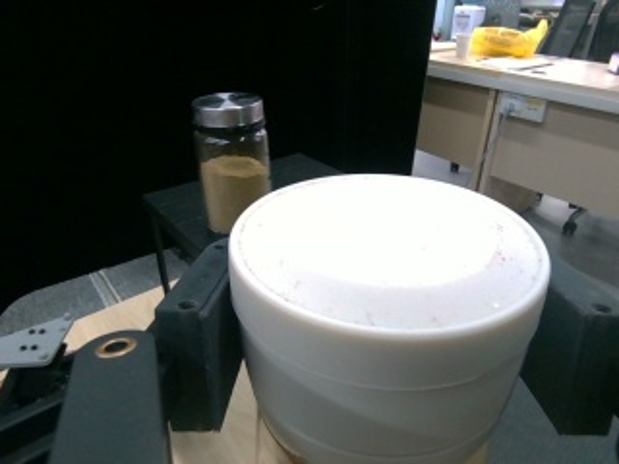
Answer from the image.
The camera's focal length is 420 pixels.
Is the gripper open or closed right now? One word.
Open
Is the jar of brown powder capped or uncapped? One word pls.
Capped
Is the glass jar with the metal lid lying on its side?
No, it's standing up.
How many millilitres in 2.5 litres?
2.5 litres is 2,500 millilitres.
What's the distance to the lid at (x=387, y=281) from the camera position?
approximately 66 mm
